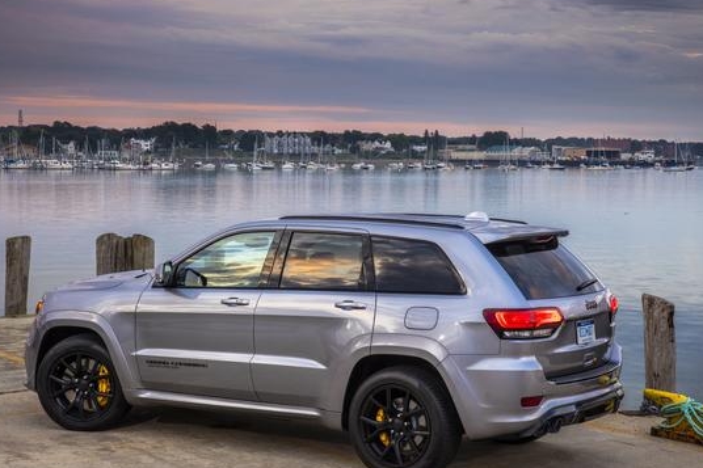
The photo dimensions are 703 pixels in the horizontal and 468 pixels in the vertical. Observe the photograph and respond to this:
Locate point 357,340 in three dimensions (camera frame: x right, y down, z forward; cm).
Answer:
(4, 70, 782)

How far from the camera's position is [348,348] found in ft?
25.8

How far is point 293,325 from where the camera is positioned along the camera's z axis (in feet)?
26.6

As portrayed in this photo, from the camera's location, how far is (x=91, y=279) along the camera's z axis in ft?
31.3

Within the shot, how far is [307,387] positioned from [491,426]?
1.36 metres

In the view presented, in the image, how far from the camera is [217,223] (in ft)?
232

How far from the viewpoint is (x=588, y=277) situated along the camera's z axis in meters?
8.19

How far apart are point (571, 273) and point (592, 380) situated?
29.0 inches

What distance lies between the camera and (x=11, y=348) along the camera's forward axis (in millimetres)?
13057

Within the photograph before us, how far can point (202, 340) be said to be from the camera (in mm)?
8553

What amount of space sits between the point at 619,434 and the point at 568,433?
40cm

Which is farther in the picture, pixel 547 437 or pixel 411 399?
pixel 547 437

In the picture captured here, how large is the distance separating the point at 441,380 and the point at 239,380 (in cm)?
157

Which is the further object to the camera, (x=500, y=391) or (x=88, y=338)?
(x=88, y=338)

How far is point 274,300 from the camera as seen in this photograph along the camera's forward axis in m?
8.23

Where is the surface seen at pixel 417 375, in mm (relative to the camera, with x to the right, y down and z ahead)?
(424, 908, 7622)

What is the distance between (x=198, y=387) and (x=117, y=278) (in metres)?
1.33

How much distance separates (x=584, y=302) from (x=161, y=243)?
159 ft

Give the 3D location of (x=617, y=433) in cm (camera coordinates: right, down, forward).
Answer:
(207, 155, 930)

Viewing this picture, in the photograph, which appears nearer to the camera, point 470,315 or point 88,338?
point 470,315

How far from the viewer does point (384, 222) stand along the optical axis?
8.23 m
